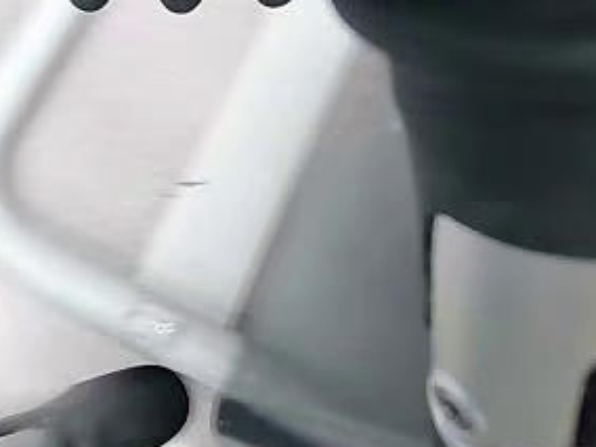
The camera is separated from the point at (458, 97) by 3 inches.
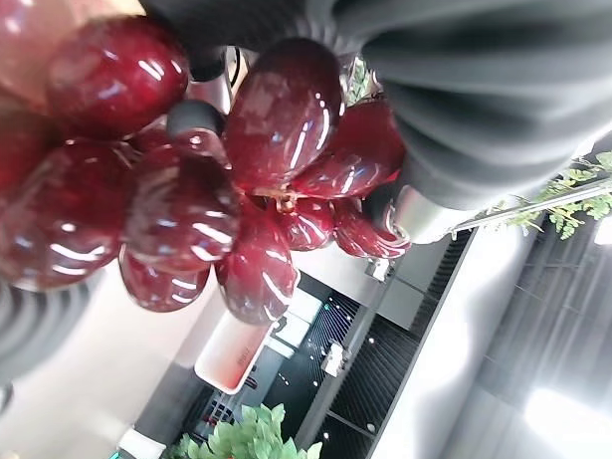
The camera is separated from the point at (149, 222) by 3 inches.
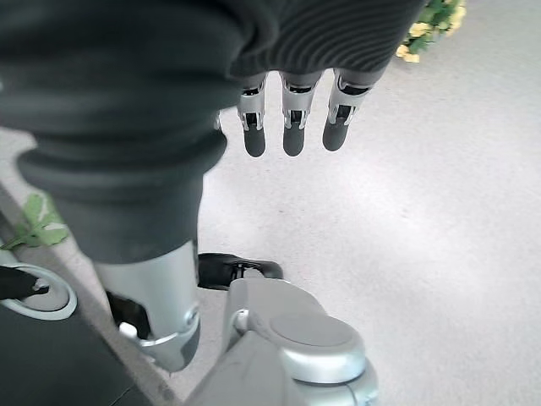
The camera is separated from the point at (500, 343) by 19 inches.
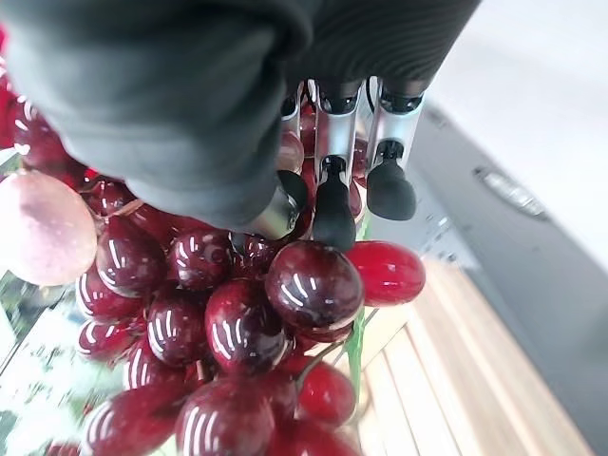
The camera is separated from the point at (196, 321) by 4 inches.
